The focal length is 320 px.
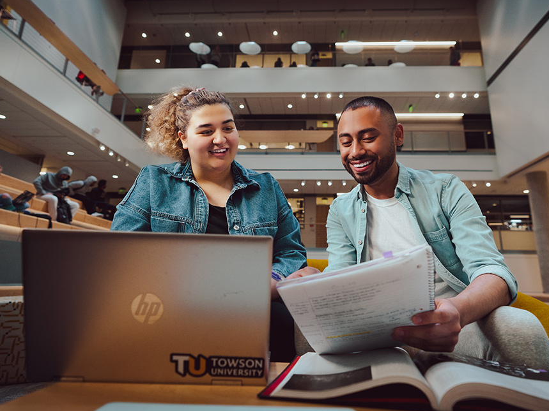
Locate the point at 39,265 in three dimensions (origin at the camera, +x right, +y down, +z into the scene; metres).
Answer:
(-0.37, 0.10, 0.54)

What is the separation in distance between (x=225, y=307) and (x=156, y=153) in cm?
128

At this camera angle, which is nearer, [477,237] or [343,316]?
[343,316]

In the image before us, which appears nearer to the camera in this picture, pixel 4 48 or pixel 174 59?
pixel 4 48

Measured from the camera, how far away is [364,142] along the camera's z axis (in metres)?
1.31

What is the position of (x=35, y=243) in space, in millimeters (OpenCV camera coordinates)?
(-377, 60, 532)

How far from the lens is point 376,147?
51.3 inches

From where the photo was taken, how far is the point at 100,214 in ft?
27.3

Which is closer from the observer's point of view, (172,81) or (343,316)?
(343,316)

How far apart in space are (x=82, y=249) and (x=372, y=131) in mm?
1102

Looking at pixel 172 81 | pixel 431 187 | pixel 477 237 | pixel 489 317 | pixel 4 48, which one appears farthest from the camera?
pixel 172 81

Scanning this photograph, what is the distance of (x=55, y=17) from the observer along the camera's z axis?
7.57 metres

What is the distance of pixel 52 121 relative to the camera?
7040mm

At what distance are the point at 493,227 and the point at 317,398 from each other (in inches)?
403

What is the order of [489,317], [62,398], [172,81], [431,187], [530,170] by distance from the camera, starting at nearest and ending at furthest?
[62,398], [489,317], [431,187], [530,170], [172,81]

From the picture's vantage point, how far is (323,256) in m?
9.32

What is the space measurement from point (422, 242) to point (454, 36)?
13.2 meters

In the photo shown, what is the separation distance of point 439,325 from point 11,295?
277 centimetres

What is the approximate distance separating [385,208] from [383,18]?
1184 centimetres

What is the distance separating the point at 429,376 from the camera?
55 cm

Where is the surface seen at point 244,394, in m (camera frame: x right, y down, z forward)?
(-0.05, 0.31, 0.53)

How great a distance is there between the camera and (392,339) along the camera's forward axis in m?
0.68

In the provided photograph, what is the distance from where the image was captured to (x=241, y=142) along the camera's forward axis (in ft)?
33.3
